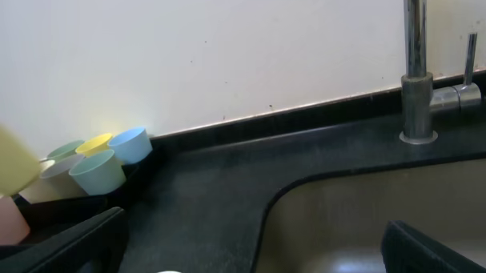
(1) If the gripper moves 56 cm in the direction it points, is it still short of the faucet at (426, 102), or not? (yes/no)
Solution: No
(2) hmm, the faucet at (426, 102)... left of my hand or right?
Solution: Right
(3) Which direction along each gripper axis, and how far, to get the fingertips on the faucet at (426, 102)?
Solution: 22.9 cm to the right, then 5.1 cm down, then 27.1 cm forward
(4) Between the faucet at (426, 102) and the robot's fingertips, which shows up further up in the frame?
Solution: The faucet at (426, 102)
